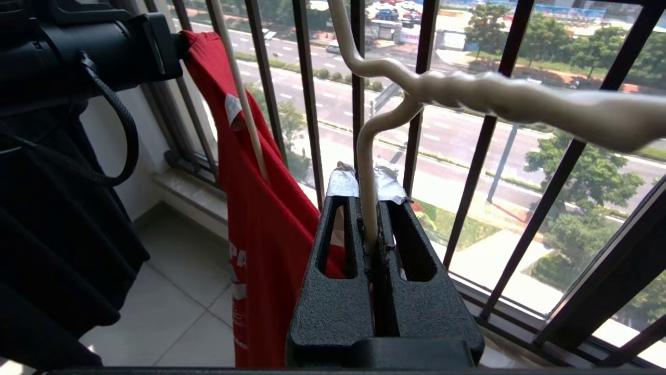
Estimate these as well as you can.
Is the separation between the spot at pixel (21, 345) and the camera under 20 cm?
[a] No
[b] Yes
a

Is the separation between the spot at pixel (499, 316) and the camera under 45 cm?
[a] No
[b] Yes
a

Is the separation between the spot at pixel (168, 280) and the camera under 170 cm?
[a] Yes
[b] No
a

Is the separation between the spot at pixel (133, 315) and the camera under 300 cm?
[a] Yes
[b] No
a

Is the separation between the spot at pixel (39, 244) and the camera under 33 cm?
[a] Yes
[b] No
b

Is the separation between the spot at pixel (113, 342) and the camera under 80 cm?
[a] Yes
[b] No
b

